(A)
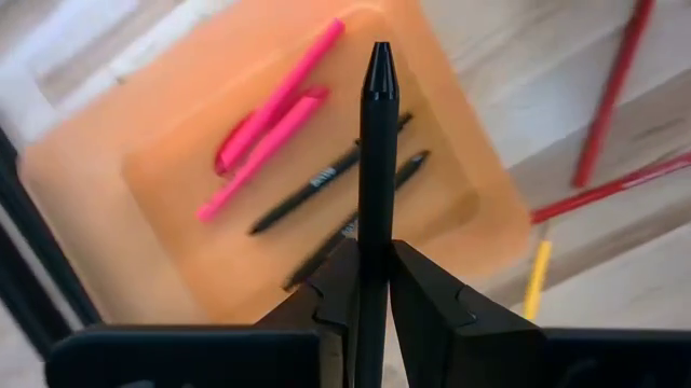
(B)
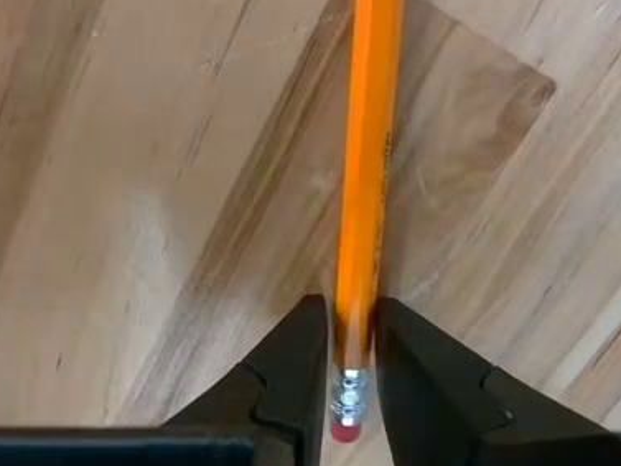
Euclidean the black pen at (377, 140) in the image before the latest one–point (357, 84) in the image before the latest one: 6.2 in.
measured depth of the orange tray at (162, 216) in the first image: 10.5 in.
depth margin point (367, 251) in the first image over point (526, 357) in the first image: 2.3 in.
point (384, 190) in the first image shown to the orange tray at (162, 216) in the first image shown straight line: 9.1 in.
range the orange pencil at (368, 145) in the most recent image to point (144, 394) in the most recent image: 2.9 in.
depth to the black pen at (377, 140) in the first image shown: 3.6 in.
